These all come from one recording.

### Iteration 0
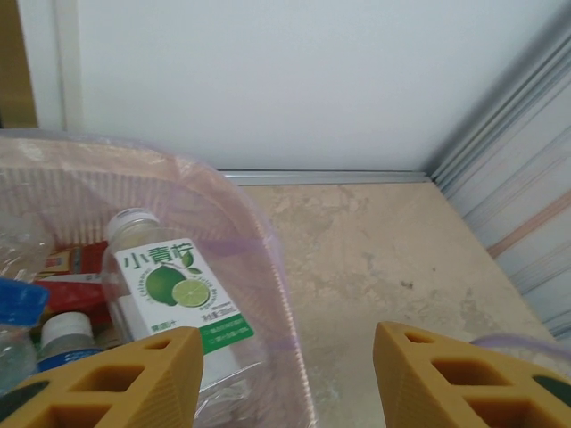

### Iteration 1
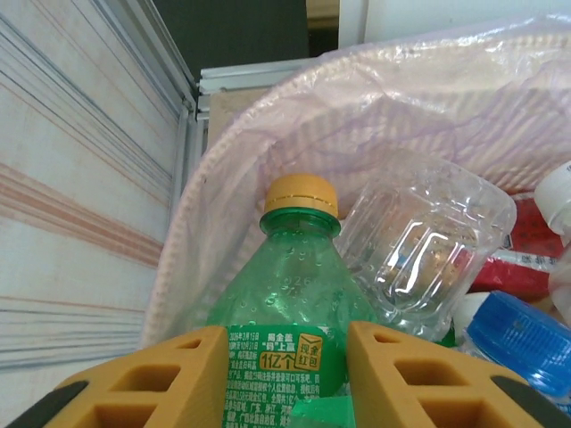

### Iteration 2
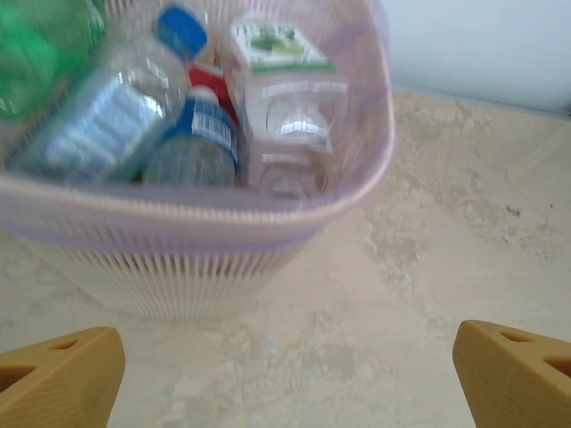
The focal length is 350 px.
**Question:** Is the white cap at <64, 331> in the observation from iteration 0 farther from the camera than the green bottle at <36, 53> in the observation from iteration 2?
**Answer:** yes

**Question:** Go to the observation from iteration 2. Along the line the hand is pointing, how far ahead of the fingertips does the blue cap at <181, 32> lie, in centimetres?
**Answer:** ~18.2 centimeters

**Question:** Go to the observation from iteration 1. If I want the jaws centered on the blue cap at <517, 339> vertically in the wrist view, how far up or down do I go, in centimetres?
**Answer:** 0.8 centimeters down

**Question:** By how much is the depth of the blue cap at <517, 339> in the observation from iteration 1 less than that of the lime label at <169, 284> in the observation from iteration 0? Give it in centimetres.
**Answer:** 11.0 centimeters

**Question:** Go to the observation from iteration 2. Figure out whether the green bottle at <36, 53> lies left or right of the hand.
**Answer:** left

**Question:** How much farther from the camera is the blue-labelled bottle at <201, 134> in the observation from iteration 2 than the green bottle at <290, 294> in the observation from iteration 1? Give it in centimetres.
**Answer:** 13.8 centimeters

